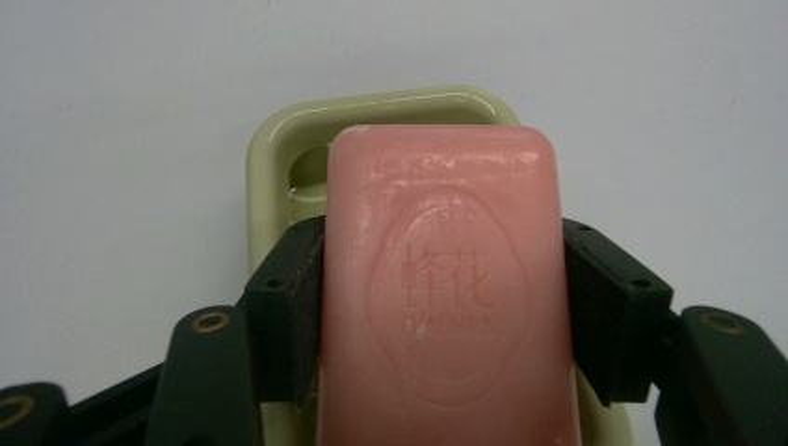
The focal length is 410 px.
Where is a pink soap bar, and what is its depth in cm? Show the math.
Pixel: (446, 363)
Edges: (324, 286), (564, 286)
Size in the image = 564 - 324 = 240 px
True size: about 4.8 cm
Distance = focal length * true size / size in the image = 410 * 4.8 / 240 = 8.2 cm
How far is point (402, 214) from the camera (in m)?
0.081
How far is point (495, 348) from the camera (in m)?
0.076
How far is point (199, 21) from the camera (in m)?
0.182
